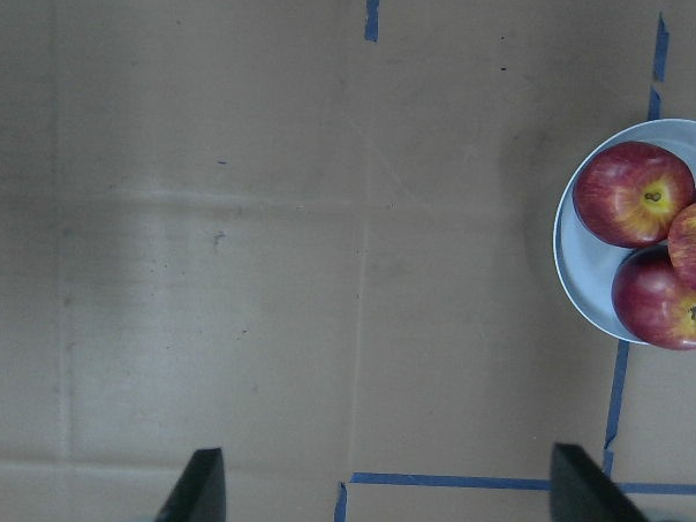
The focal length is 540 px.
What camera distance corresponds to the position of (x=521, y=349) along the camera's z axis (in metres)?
0.46

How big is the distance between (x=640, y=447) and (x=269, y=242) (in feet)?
1.23

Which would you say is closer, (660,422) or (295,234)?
(295,234)

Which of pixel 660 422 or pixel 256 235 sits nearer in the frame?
pixel 256 235

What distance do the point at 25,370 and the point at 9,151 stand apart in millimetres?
184

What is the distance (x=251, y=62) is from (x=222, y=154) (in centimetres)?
7.6

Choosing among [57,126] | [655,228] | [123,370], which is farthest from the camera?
[123,370]

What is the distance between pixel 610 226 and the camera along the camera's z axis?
389 millimetres

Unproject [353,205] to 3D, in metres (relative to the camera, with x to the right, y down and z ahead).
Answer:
(0.004, -0.046, 0.443)

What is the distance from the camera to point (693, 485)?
483mm

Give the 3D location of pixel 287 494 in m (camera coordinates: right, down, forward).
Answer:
(-0.054, 0.209, 0.475)

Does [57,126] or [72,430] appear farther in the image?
[72,430]

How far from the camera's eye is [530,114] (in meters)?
0.44

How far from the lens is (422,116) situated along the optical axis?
43.5 cm

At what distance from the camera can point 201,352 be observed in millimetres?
456

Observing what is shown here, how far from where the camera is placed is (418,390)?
465 millimetres

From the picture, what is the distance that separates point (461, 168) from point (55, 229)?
33.8 centimetres

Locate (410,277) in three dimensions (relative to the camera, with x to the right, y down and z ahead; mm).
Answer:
(53, 14, 452)

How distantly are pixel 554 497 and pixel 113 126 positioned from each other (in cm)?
41.3

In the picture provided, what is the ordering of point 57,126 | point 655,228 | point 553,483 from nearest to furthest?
point 553,483, point 655,228, point 57,126

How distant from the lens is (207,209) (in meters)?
0.44

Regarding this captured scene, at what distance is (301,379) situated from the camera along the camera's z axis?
0.46m

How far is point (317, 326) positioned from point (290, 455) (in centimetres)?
12.0
